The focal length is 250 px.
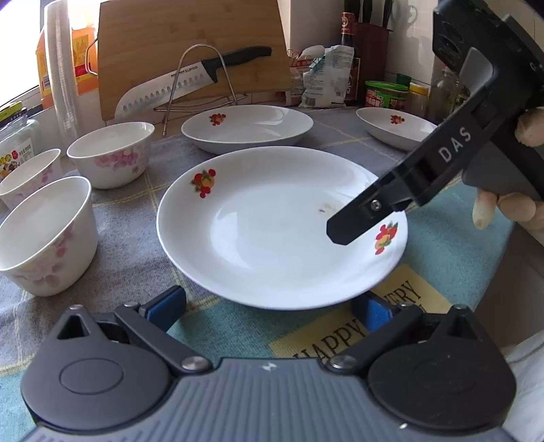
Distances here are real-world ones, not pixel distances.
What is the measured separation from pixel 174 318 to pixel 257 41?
47.7 cm

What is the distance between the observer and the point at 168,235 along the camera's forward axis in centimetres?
15.2

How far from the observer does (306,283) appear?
151 millimetres

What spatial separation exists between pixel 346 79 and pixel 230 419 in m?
0.599

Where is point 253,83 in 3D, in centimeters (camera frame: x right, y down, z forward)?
(-3.1, -25.9, 40.8)

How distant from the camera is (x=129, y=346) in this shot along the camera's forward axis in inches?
2.37

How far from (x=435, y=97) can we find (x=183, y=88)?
545 mm

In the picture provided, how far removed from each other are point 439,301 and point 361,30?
0.614 metres

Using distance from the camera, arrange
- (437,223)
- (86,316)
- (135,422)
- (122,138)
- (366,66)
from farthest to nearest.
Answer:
1. (366,66)
2. (122,138)
3. (437,223)
4. (86,316)
5. (135,422)

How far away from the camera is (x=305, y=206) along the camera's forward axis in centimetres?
21.6

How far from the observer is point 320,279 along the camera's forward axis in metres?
0.154

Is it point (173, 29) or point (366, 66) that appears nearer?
point (173, 29)

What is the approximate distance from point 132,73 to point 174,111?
0.105 m

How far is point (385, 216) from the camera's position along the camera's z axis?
0.388ft

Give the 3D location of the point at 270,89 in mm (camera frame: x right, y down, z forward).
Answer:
(1, -255, 427)

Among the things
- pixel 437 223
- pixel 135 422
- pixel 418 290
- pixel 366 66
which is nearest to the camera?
pixel 135 422

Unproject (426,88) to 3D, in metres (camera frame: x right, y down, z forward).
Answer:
(0.363, -0.321, 0.444)

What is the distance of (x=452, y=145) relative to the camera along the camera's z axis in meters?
0.078

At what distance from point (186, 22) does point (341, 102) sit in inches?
14.38

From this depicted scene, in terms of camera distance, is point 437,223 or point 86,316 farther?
point 437,223

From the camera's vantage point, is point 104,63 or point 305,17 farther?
point 305,17

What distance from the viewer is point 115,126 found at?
0.885ft

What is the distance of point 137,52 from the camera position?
0.306 m
